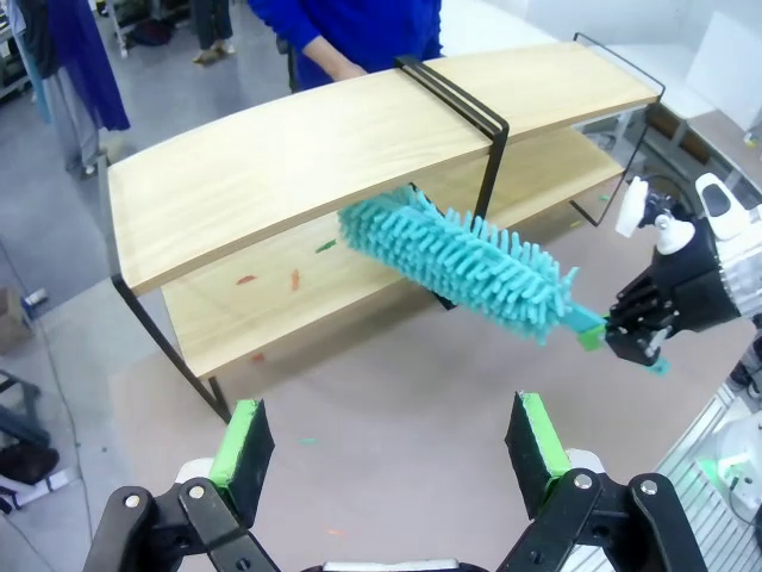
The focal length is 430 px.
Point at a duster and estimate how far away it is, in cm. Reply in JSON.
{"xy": [460, 257], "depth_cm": 43.2}
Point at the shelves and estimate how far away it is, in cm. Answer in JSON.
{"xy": [297, 156], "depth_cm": 42.2}
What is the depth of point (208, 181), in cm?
40.0
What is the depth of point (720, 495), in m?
0.649
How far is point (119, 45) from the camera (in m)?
3.020
